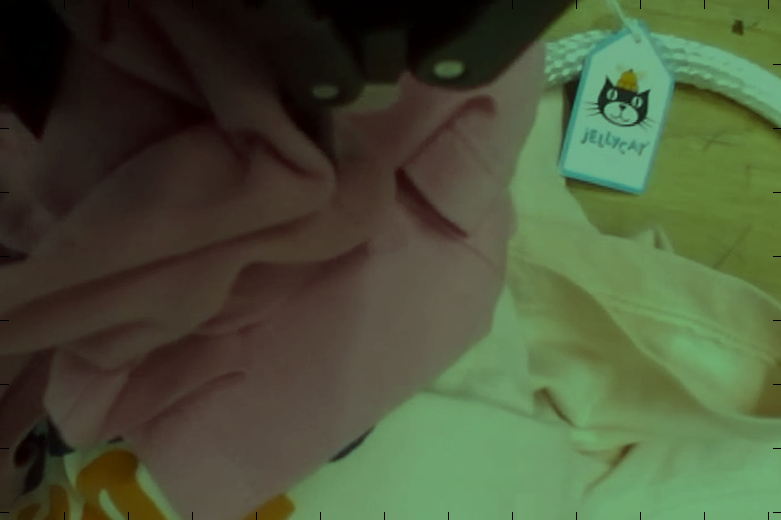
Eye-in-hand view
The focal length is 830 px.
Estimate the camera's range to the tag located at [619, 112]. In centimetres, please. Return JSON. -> {"answer_cm": 27.4}
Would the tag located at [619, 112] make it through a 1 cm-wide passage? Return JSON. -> {"answer": false}
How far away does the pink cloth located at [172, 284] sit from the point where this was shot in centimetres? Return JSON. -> {"answer_cm": 13.7}
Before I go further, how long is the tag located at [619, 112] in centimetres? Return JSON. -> {"answer_cm": 5.5}
